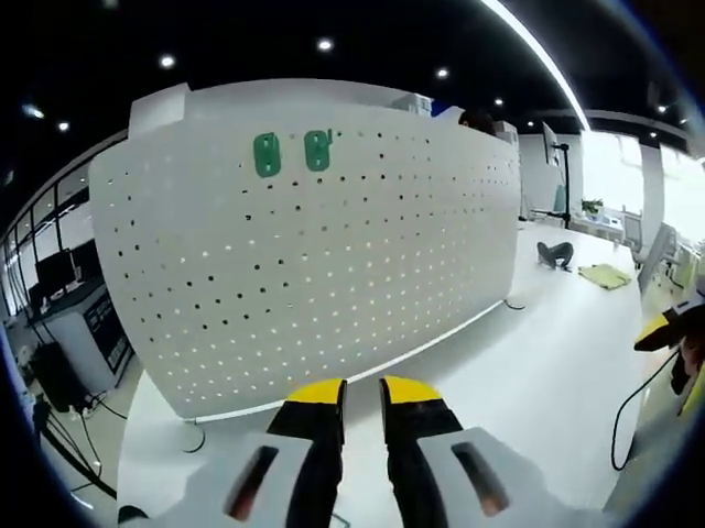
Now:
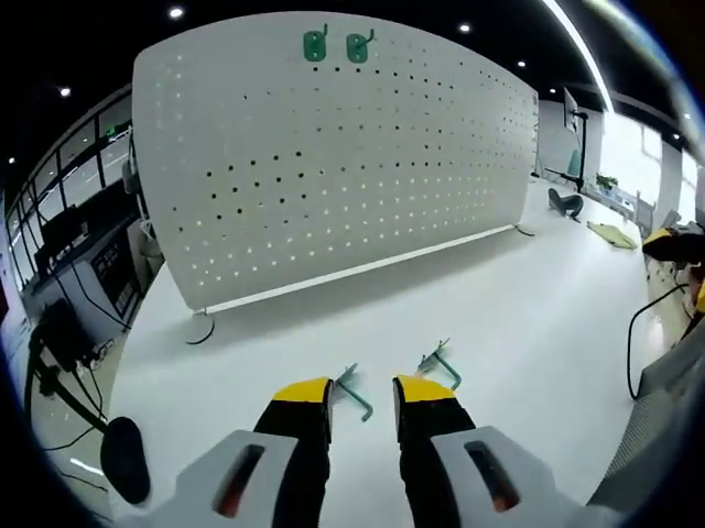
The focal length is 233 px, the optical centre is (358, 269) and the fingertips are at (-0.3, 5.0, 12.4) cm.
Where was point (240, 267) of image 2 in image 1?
[222, 390]
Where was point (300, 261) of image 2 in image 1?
[279, 383]
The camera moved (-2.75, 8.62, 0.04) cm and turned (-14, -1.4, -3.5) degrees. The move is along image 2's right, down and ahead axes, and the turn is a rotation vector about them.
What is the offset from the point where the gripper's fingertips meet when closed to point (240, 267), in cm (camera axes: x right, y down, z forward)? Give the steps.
In image 1: (222, 390)
Lens distortion: too large to triangulate
Estimated depth ≈ 26.7 cm
Right of the camera ≈ -14.8 cm
Down from the camera ≈ -0.2 cm
From the fingertips = (right, down, depth) − fingertips = (-14.8, -0.2, 26.7) − (-0.3, 5.0, 12.4) = (-14.5, -5.2, 14.3) cm
Between the fingers? no
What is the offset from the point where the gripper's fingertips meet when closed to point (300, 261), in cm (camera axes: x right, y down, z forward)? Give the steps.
In image 1: (279, 383)
Lens distortion: too large to triangulate
Estimated depth ≈ 30.0 cm
Right of the camera = (x − centre x) × depth / focal length = (300 − 358) × 30.0 / 233 = -7.5 cm
Down from the camera = (y − centre y) × depth / focal length = (261 − 269) × 30.0 / 233 = -1.0 cm
From the fingertips = (right, down, depth) − fingertips = (-7.5, -1.0, 30.0) − (-0.3, 5.0, 12.4) = (-7.2, -6.0, 17.6) cm
Between the fingers? no
